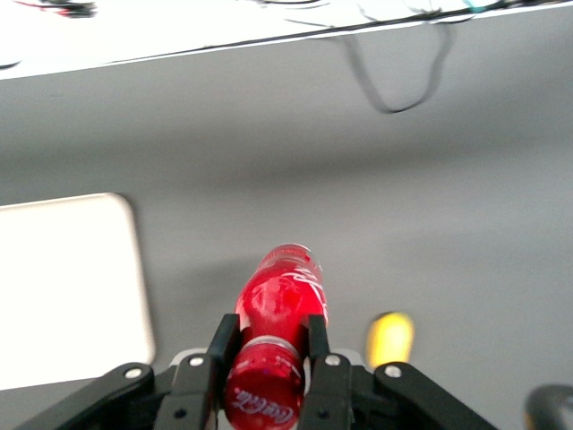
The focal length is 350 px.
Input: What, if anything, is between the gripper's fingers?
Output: A red Coca-Cola bottle is between the gripper's fingers.
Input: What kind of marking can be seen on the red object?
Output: It has white, flowing script lettering on it.
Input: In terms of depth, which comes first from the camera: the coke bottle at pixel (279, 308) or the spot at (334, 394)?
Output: spot at (334, 394)
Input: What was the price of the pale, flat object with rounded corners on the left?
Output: Can't tell from the photo.
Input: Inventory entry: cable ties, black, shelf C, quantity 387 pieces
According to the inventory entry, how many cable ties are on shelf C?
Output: The entry lists 387 pieces.
